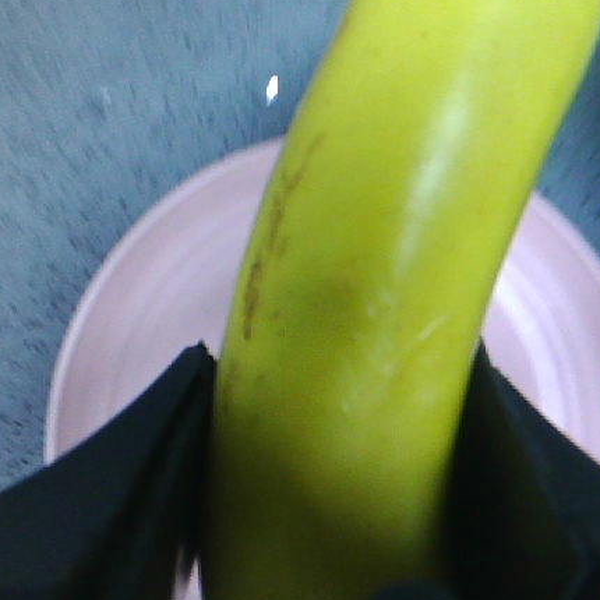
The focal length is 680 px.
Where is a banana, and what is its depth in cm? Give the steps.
Pixel: (447, 80)
Endpoints: (253, 232), (487, 302)
Span in pixels = √((487 - 253)² + (302 - 232)²) = 244 px
True span ≈ 3.5 cm
Depth = focal length × true span / span in pixels = 680 × 3.5 / 244 = 9.8 cm
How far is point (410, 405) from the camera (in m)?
0.091
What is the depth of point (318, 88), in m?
0.099
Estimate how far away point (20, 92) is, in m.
0.252
